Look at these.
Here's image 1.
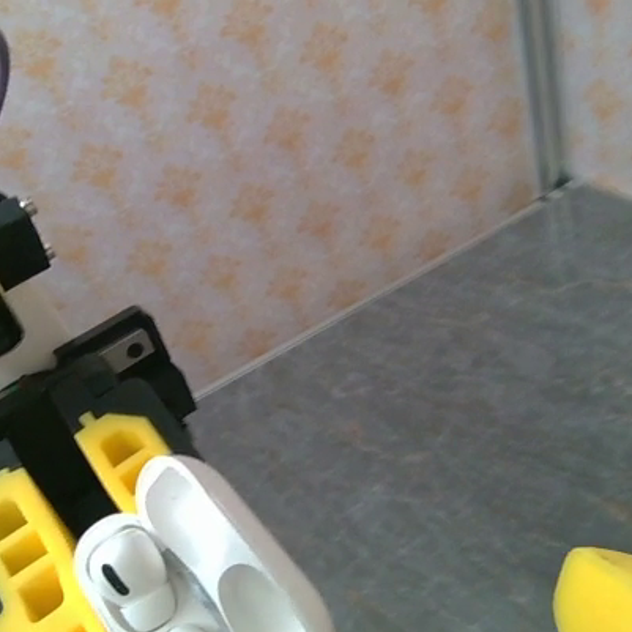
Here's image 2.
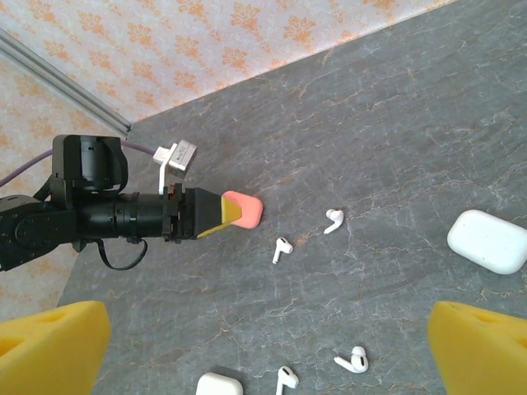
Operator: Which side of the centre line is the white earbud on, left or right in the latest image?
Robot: right
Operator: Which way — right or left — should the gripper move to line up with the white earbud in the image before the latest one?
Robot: left
